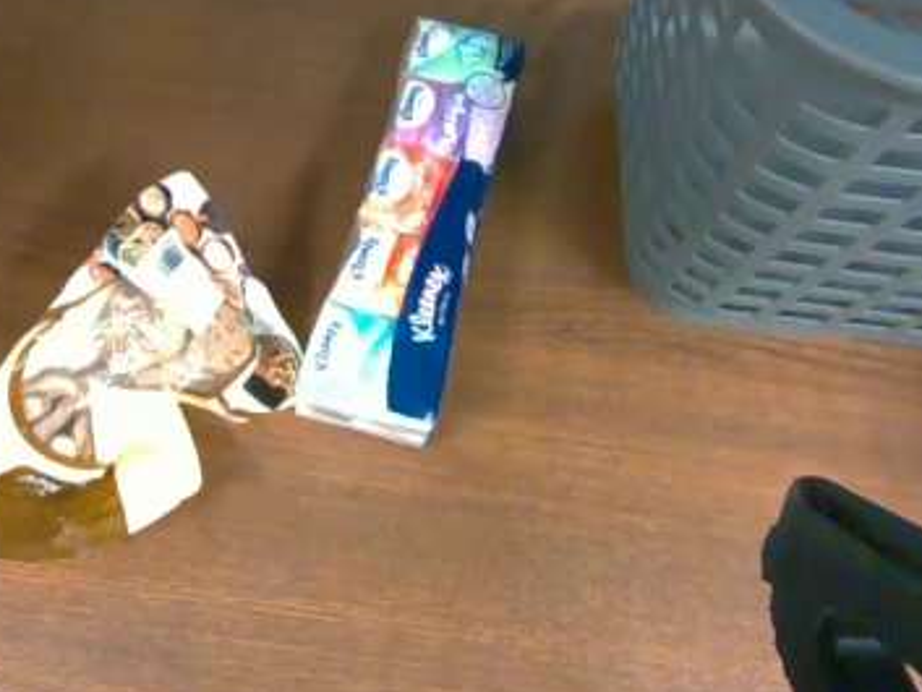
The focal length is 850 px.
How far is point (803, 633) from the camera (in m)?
0.092
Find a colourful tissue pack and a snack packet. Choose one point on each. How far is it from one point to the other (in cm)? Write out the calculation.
Colourful tissue pack: at (380, 343), depth: about 44.0 cm
Snack packet: at (56, 468), depth: about 42.3 cm
Difference in the image plane: about 17.4 cm
Depth difference = 44.0 - 42.3 = 1.7 cm
Straight-line distance = sqrt(difference in the image plane^2 + depth difference^2) = sqrt(17.4^2 + 1.7^2) = 17.5 cm
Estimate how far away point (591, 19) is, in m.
0.625
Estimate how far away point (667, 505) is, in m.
0.457
